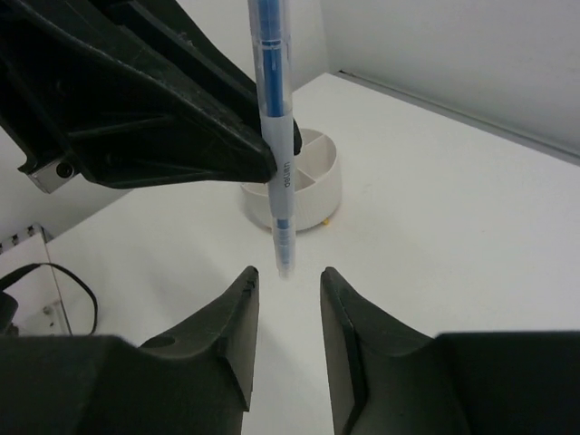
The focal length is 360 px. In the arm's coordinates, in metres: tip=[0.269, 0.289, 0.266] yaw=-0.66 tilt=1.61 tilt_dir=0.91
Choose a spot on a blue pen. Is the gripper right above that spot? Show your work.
Blue pen: at (268, 15)
Where the gripper would land: (289, 275)
Error right in the picture ≈ 0.018 m (as if seen from straight overhead; perspective puts the point's pixel left of the landing spot)
Error up in the picture ≈ 0.003 m
Picture right, in the arm's axes = (cos(yaw), sin(yaw)) = (cos(-0.66), sin(-0.66)) = (0.790, -0.613)
Picture up, in the arm's axes = (-sin(yaw), cos(yaw)) = (0.613, 0.790)
Move = error right × picture right + error up × picture up = 0.018 × (0.790, -0.613) + 0.003 × (0.613, 0.790) = (0.016, -0.009) m
Target = tip + move = (0.269, 0.289) + (0.016, -0.009) = (0.285, 0.280) m
Length of the move = √(0.016² + (-0.009)²) = 0.018 m
Lined up (within 0.02 m)? 0.018 < 0.02, so yes
